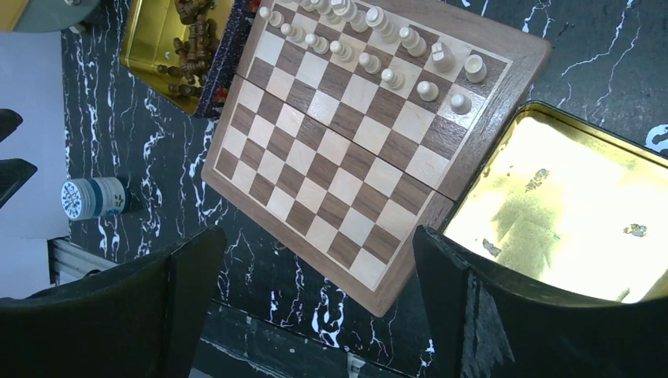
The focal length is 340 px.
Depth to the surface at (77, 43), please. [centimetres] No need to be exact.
59
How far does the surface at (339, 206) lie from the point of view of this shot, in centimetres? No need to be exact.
35
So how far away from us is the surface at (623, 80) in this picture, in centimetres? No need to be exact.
26
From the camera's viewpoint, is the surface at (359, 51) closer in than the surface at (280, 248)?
Yes
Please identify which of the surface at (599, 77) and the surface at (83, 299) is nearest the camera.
surface at (83, 299)
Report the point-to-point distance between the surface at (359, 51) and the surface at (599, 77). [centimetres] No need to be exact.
20
